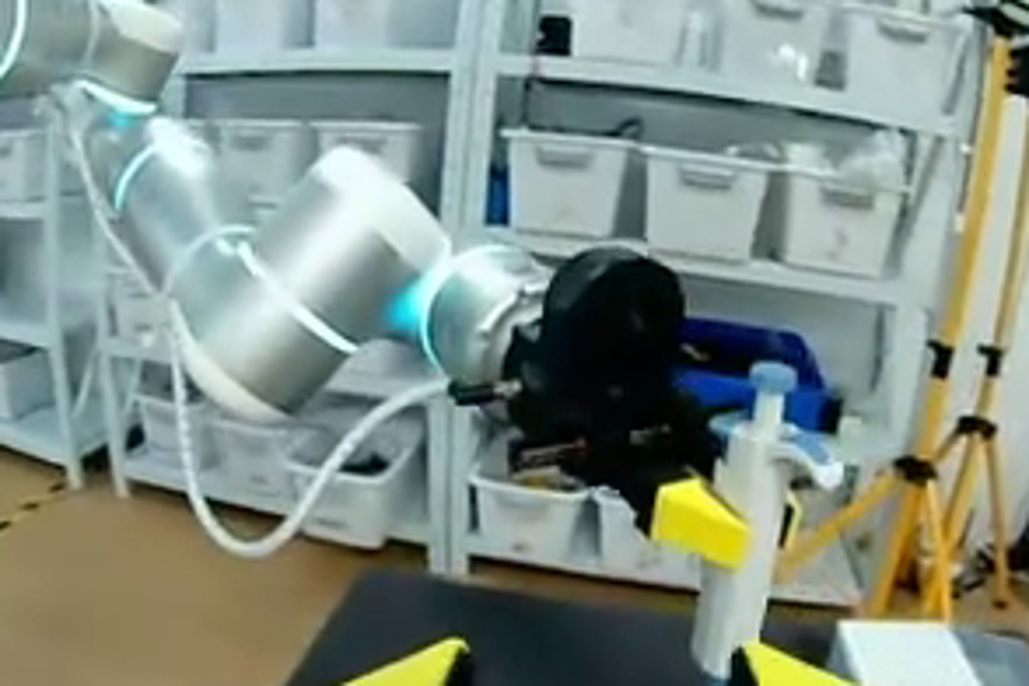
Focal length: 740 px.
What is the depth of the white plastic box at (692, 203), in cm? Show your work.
True span ≈ 24.7 cm
Edge pixels: (649, 198), (760, 213)
Span in pixels = √((760 − 649)² + (213 − 198)²) = 112 px
Depth = focal length × true span ÷ span in pixels = 740 × 24.7 ÷ 112 = 163.2 cm
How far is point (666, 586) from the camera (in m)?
2.044
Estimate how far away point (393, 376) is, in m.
1.886
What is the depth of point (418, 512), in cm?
198.1
